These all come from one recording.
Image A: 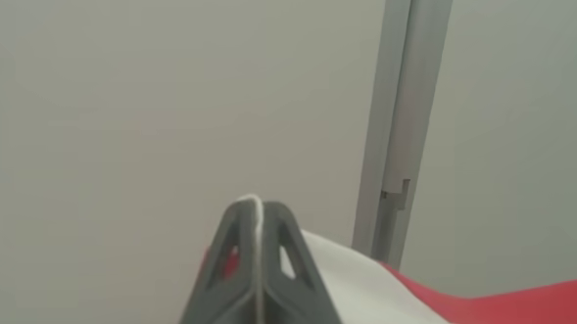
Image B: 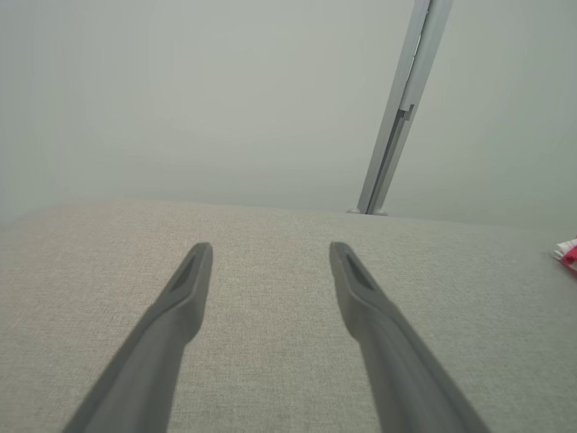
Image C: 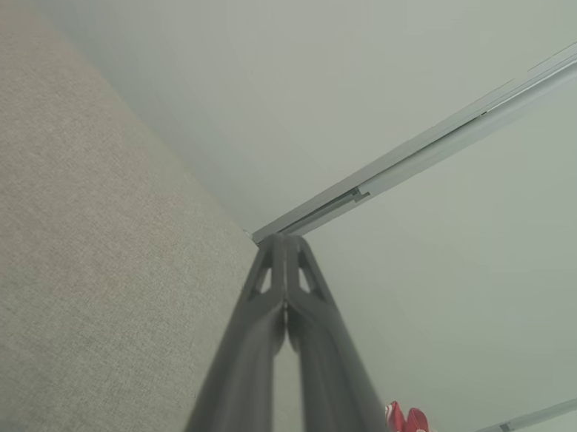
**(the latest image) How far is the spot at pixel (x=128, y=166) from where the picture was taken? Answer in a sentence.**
The camera is 31.3cm from the spot at pixel (x=128, y=166).

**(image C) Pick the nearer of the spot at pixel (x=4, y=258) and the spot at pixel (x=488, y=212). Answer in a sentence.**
It's the spot at pixel (x=4, y=258).

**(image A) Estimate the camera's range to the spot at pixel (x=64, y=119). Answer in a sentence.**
The depth is 33.4cm.

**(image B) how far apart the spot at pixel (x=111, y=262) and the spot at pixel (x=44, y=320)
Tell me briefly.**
Just about 7.9cm.

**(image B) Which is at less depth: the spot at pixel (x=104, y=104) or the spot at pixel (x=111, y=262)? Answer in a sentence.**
The nearer one is the spot at pixel (x=111, y=262).

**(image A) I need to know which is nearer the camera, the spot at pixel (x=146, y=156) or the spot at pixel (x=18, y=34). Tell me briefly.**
The spot at pixel (x=18, y=34), it seems.

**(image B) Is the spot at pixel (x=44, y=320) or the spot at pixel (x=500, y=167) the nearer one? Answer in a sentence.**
I'd say the spot at pixel (x=44, y=320).

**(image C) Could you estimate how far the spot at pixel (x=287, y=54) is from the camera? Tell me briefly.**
61.9cm, roughly.

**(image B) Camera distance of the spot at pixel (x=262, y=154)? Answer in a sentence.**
It's about 68.1cm away.

